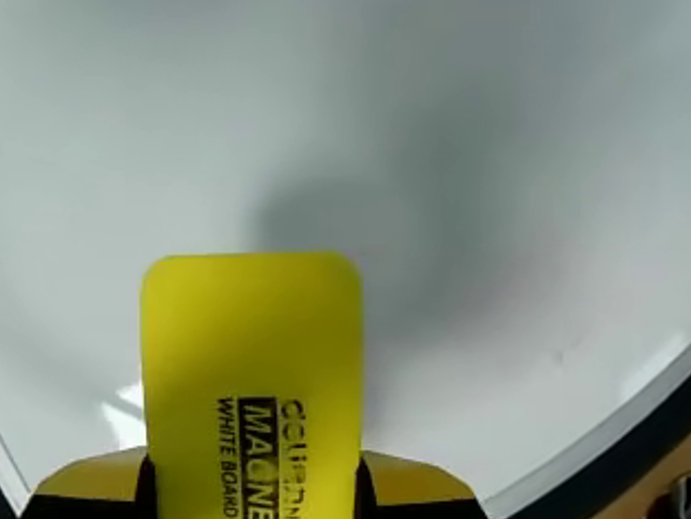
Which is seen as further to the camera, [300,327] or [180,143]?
[180,143]

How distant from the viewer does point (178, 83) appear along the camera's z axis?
0.183 meters

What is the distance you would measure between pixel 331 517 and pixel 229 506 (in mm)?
22

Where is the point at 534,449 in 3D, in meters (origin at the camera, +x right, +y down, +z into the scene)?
(0.095, 0.090, 0.201)

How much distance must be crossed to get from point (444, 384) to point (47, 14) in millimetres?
260

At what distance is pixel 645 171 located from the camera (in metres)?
0.210

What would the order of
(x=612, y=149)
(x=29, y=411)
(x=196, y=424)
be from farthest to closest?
(x=612, y=149) → (x=29, y=411) → (x=196, y=424)

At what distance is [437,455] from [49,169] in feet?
0.712

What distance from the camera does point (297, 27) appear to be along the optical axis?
190 millimetres

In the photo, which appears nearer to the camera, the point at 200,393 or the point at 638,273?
the point at 200,393

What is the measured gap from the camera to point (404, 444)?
19.3cm

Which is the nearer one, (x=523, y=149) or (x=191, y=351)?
(x=191, y=351)

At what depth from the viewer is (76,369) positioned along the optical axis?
0.176 meters

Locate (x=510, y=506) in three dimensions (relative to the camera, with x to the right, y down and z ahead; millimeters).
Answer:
(87, 120, 200)

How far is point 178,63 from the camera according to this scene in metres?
0.183

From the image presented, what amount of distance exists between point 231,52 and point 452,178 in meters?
0.111

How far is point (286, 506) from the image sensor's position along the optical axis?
0.087 m

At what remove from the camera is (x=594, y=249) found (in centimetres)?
20.5

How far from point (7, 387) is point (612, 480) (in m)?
0.319

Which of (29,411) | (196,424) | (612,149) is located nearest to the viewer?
(196,424)

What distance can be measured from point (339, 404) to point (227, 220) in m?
0.113

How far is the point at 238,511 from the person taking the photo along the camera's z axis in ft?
0.280

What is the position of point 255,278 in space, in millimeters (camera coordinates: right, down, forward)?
(-18, 4, 93)
